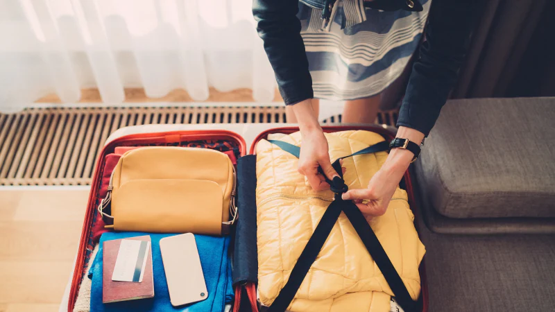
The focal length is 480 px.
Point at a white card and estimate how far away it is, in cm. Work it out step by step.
Position in the image: (131, 261)
Edges: (123, 281), (139, 240)
Span in pixels = √((139 - 123)² + (281 - 240)²) = 44 px
Physical span ≈ 8.0 cm
Distance from the camera = focal length × physical span / span in pixels = 480 × 8.0 / 44 = 87.3 cm
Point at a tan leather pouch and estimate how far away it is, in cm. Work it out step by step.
Position in the image: (172, 192)
Edges: (107, 195), (233, 189)
Span in pixels = √((233 - 107)² + (195 - 189)²) = 126 px
Physical span ≈ 25.4 cm
Distance from the camera = focal length × physical span / span in pixels = 480 × 25.4 / 126 = 96.8 cm
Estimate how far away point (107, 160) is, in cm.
107.4
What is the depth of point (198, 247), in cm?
92.8
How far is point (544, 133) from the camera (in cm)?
107.2
